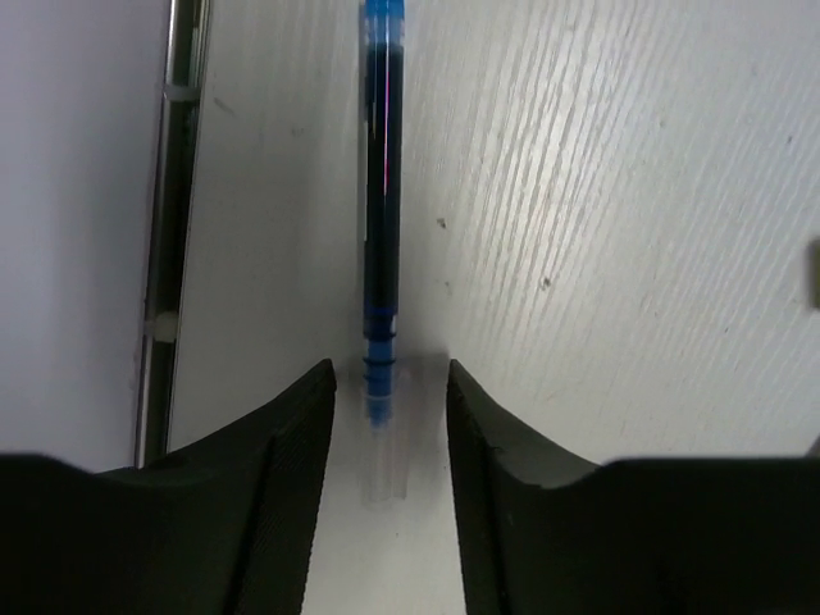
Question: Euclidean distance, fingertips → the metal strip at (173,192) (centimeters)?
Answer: 7.7 centimeters.

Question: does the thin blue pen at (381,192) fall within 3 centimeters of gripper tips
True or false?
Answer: False.

